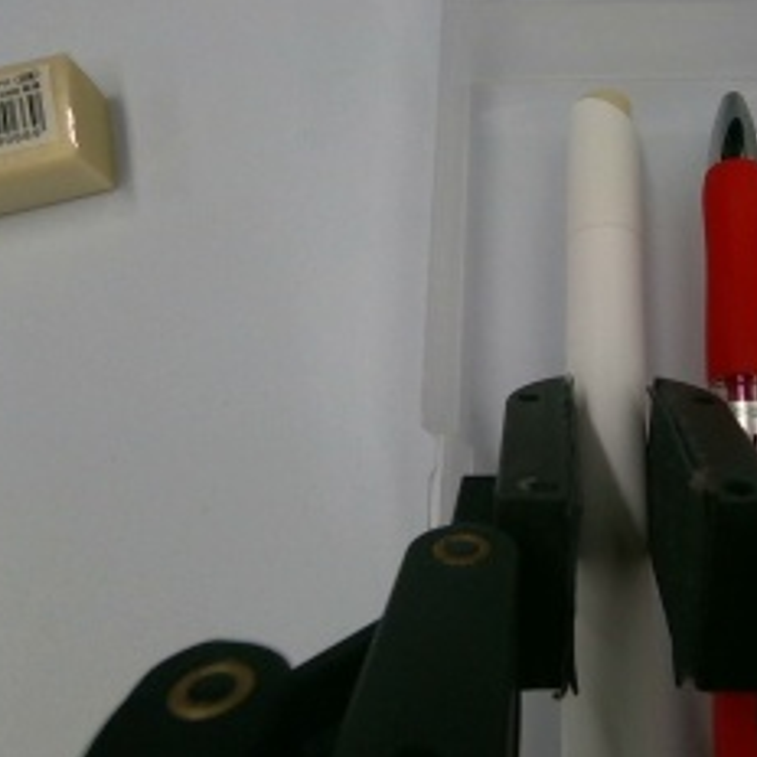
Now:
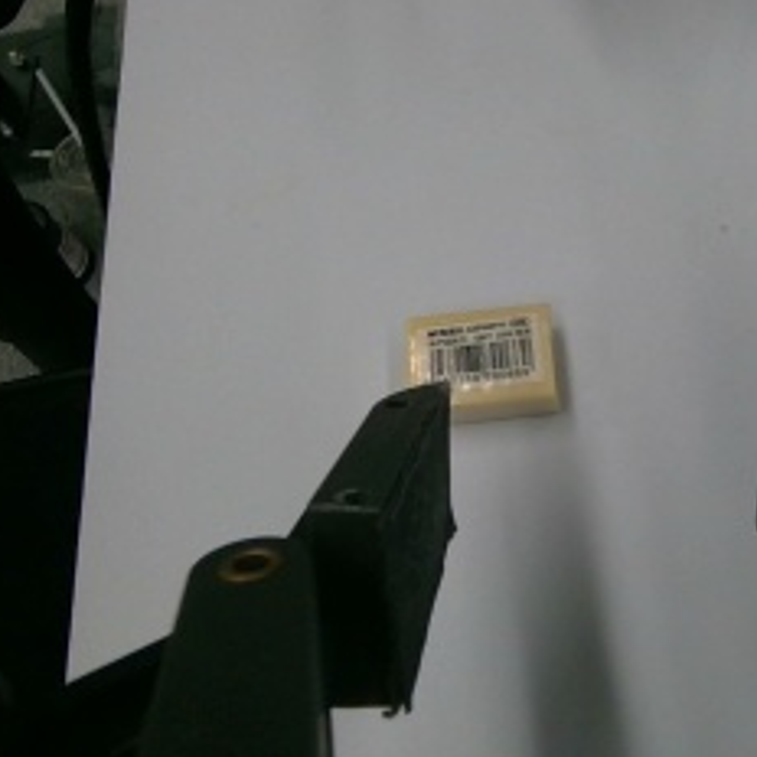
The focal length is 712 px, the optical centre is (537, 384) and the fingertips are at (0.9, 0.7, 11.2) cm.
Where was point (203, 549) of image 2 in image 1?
out of view
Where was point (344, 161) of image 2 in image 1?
out of view
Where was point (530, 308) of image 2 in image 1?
[41, 60]
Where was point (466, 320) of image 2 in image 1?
out of view
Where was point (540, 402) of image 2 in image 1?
[68, 173]
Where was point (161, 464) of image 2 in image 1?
out of view
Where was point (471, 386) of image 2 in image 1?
out of view
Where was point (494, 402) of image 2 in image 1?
[1, 177]
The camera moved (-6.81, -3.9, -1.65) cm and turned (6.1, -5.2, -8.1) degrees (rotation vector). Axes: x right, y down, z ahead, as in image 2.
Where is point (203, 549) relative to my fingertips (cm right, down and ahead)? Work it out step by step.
In image 1: out of view, so can't triangulate
Depth ≈ 15.6 cm
Right of the camera = (x - centre x) · depth / focal length = (203 - 537) · 15.6 / 712 = -7.3 cm
Down from the camera = (y - centre y) · depth / focal length = (549 - 384) · 15.6 / 712 = 3.6 cm
Offset = (right, down, depth) - fingertips = (-7.3, 3.6, 15.6) - (0.9, 0.7, 11.2) = (-8.2, 2.9, 4.4) cm
Is that point where the fingertips would close? no
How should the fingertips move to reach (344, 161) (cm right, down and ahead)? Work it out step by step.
In image 1: out of view, so can't triangulate
Depth ≈ 19.3 cm
Right of the camera = (x - centre x) · depth / focal length = (344 - 537) · 19.3 / 712 = -5.2 cm
Down from the camera = (y - centre y) · depth / focal length = (161 - 384) · 19.3 / 712 = -6.0 cm
Offset = (right, down, depth) - fingertips = (-5.2, -6.0, 19.3) - (0.9, 0.7, 11.2) = (-6.1, -6.7, 8.1) cm
Is that point where the fingertips would close? no
